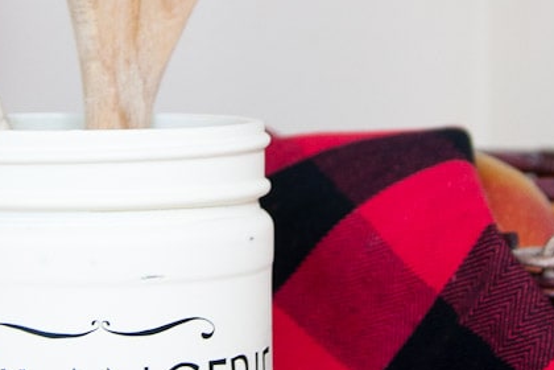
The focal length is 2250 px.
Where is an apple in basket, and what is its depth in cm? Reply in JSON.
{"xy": [516, 201], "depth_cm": 82.2}
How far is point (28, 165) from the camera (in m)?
0.62
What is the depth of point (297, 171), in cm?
78.6
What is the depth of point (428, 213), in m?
0.76
